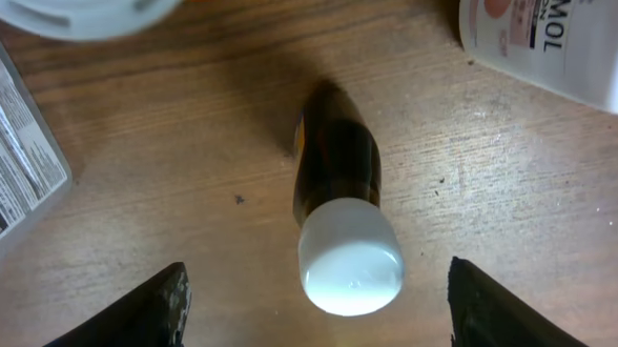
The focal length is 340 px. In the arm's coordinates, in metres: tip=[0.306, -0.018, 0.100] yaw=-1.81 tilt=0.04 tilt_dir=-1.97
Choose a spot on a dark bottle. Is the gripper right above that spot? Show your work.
Dark bottle: pixel (338, 168)
Where the gripper would land: (305, 281)
Offset right in the image ~ 0.012 m
Offset up in the image ~ 0.018 m
Image right, in the arm's axes = (cos(yaw), sin(yaw)) = (cos(-1.81), sin(-1.81)) = (-0.237, -0.972)
Image up, in the arm's axes = (-sin(yaw), cos(yaw)) = (0.972, -0.237)
Move = offset right * image right + offset up * image up = 0.012 * (-0.237, -0.972) + 0.018 * (0.972, -0.237) = (0.015, -0.016) m
Goal = tip + move = (0.306, -0.018) + (0.015, -0.016) = (0.321, -0.034) m
Distance to move = sqrt(0.015**2 + (-0.016)**2) = 0.022 m
Lined up (within 0.02 m)? 0.022 >= 0.02, so no
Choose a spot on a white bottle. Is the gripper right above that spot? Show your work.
White bottle: pixel (561, 32)
Where the gripper would land: (305, 281)
Offset right in the image ~ 0.077 m
Offset up in the image ~ 0.063 m
Image right, in the arm's axes = (cos(yaw), sin(yaw)) = (cos(-1.81), sin(-1.81)) = (-0.237, -0.972)
Image up, in the arm's axes = (-sin(yaw), cos(yaw)) = (0.972, -0.237)
Move = offset right * image right + offset up * image up = 0.077 * (-0.237, -0.972) + 0.063 * (0.972, -0.237) = (0.043, -0.090) m
Goal = tip + move = (0.306, -0.018) + (0.043, -0.090) = (0.349, -0.108) m
Distance to move = sqrt(0.043**2 + (-0.090)**2) = 0.100 m
Lined up (within 0.02 m)? 0.100 >= 0.02, so no
